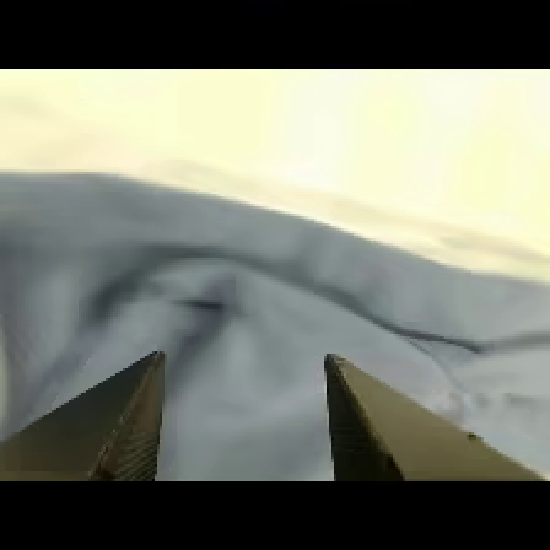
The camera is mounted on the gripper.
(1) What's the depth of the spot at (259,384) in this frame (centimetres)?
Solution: 28 cm
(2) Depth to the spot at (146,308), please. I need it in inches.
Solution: 9 in
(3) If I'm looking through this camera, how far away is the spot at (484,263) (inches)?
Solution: 14 in
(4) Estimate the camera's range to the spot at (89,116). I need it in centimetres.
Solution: 20 cm
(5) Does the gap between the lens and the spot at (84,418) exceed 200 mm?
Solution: no
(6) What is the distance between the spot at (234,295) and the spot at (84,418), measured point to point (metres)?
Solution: 0.17 m
